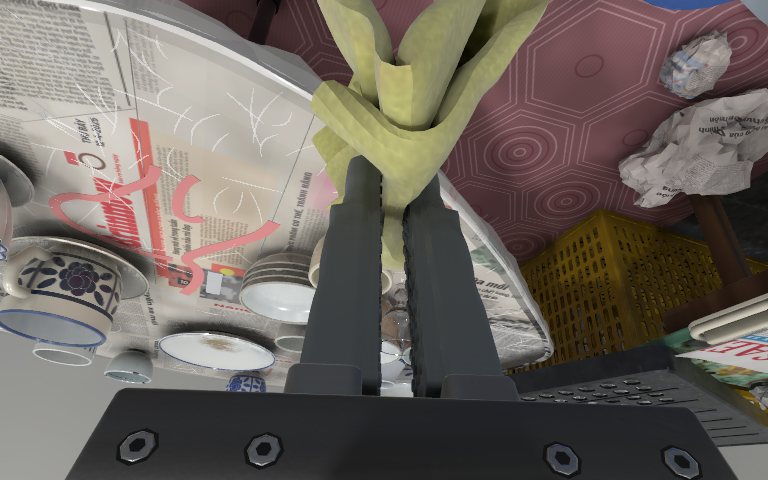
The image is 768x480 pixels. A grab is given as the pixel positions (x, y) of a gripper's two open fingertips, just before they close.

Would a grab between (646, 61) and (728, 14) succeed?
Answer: No

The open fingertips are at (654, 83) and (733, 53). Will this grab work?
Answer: Yes

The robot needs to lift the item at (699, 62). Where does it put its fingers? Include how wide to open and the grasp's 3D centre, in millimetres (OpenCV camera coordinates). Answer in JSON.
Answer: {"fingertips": [[655, 79], [735, 40]], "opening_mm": 88, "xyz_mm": [389, -225, 571]}

